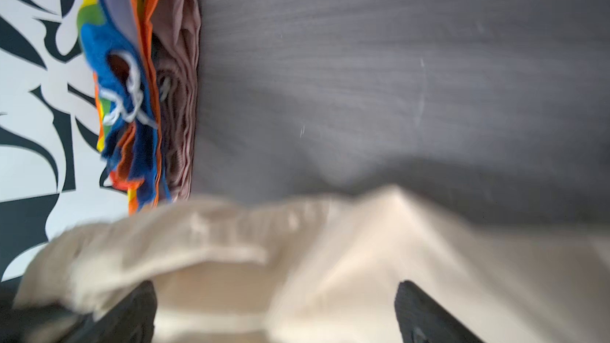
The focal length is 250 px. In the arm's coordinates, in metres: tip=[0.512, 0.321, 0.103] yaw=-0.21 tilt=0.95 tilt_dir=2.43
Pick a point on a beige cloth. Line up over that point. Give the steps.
Beige cloth: pixel (175, 19)
Going straight down, the gripper lands at: (383, 236)
Error right in the picture ≈ -0.225 m
Error up in the picture ≈ 0.178 m
Picture right, in the arm's axes = (cos(yaw), sin(yaw)) = (cos(-0.21), sin(-0.21)) = (0.978, -0.208)
Picture up, in the arm's axes = (-sin(yaw), cos(yaw)) = (0.208, 0.978)
Move = error right × picture right + error up × picture up = -0.225 × (0.978, -0.208) + 0.178 × (0.208, 0.978) = (-0.183, 0.221) m
Goal = tip + move = (0.512, 0.321) + (-0.183, 0.221) = (0.329, 0.542) m
Length of the move = √((-0.183)² + 0.221²) = 0.287 m
Already lined up (within 0.02 m)? 0.287 ≥ 0.02, so no
